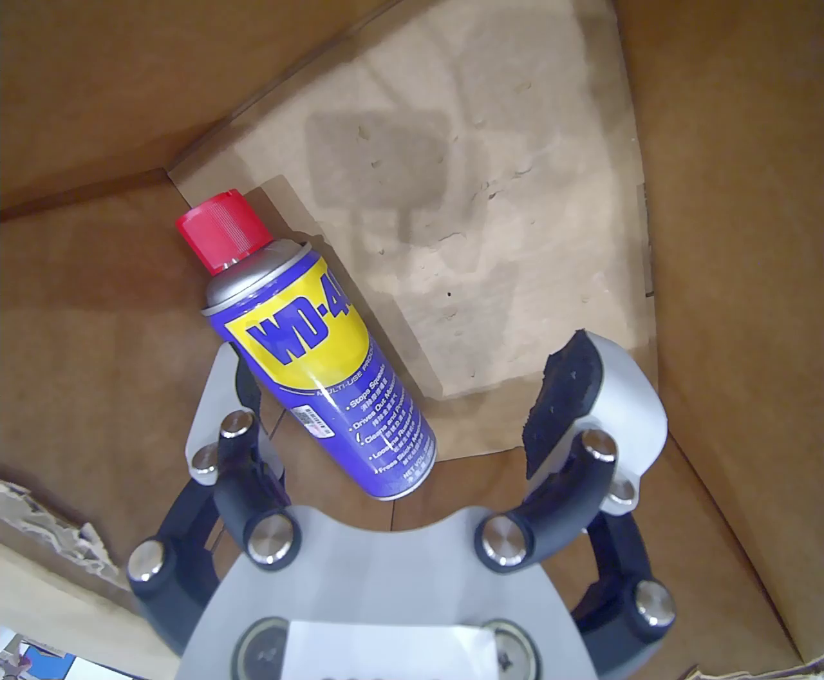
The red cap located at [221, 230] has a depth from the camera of 13.0 cm.
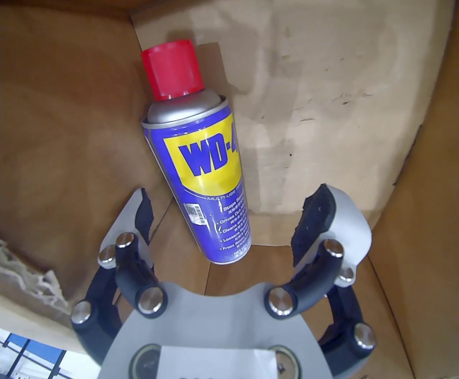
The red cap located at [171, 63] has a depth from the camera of 9.4 cm.
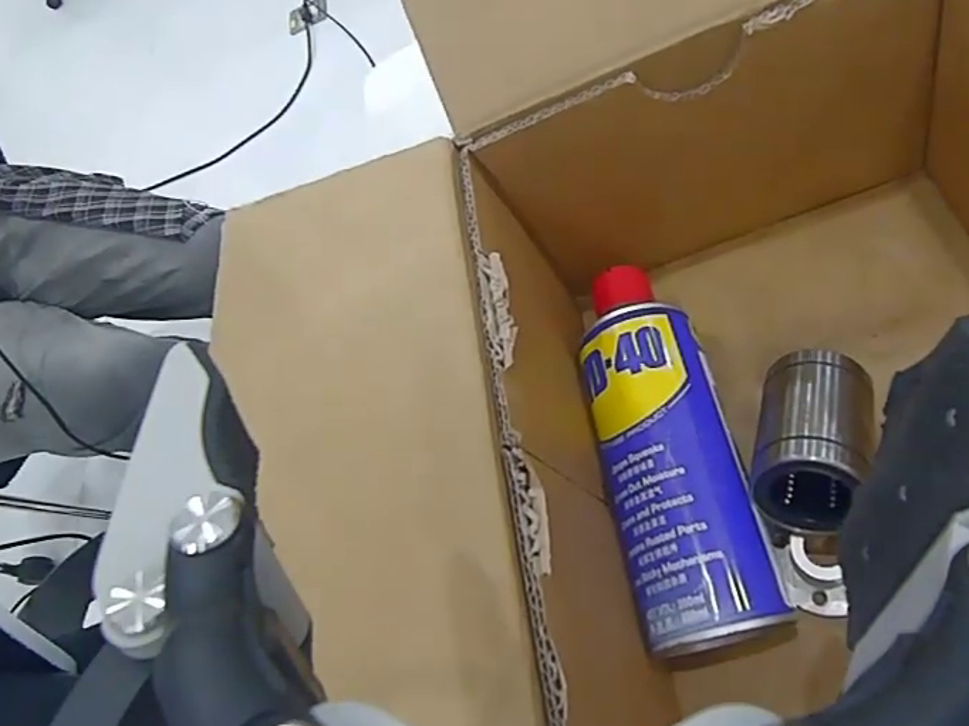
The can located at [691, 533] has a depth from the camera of 28.7 cm.
